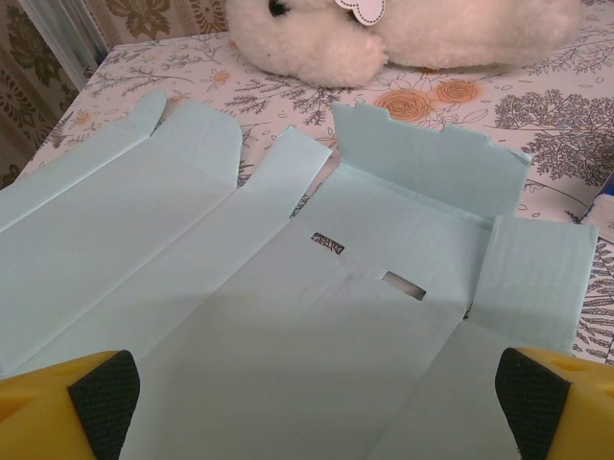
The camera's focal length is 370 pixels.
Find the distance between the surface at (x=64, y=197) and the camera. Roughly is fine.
Estimated at 24 centimeters.

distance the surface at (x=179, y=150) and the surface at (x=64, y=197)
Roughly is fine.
Around 8 centimeters, point to point.

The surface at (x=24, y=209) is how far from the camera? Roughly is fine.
Around 24 centimeters.

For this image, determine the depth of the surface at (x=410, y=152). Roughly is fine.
17 centimeters or so.

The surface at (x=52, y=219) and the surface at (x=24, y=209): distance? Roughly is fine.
Around 3 centimeters.

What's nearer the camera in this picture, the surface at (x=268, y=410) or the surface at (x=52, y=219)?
It looks like the surface at (x=268, y=410) is nearer.

